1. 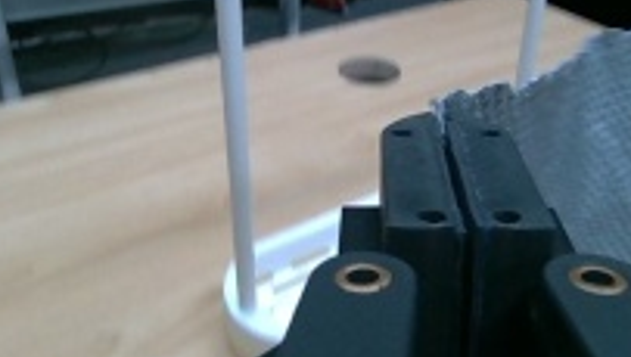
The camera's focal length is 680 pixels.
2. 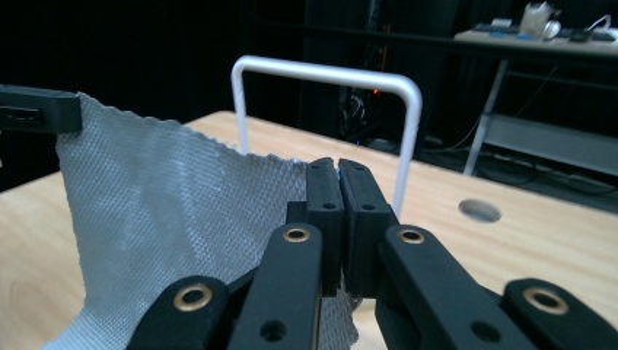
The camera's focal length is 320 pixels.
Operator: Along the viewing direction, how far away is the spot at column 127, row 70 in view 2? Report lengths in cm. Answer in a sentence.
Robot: The distance between the lens and the spot at column 127, row 70 in view 2 is 103.7 centimeters.
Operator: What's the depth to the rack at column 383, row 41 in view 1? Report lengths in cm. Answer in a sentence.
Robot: The camera sees the rack at column 383, row 41 in view 1 at a depth of 57.4 centimeters.
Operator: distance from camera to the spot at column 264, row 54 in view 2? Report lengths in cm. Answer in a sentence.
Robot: The range from the camera to the spot at column 264, row 54 in view 2 is 152.8 centimeters.
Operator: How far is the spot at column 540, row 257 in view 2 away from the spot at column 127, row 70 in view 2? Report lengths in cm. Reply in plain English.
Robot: Straight-line distance, the spot at column 540, row 257 in view 2 to the spot at column 127, row 70 in view 2: 117.8 centimeters.
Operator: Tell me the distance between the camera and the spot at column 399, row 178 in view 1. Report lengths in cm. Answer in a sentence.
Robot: The distance from the camera to the spot at column 399, row 178 in view 1 is 9.0 centimeters.
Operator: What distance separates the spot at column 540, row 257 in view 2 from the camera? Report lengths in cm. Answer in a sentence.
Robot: The z-distance from the camera to the spot at column 540, row 257 in view 2 is 33.3 centimeters.
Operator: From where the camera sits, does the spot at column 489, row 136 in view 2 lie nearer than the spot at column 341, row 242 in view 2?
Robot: No.
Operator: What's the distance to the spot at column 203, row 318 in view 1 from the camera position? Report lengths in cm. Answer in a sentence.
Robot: Relative to the camera, the spot at column 203, row 318 in view 1 sits at a depth of 31.3 centimeters.
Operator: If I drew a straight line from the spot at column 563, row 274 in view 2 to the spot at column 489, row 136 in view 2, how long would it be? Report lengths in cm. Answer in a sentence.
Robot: Taking depth into account, the spot at column 563, row 274 in view 2 and the spot at column 489, row 136 in view 2 are 134.0 centimeters apart.
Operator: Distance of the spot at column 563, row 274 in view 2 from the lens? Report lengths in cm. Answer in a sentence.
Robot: From the lens, the spot at column 563, row 274 in view 2 is about 31.3 centimeters away.
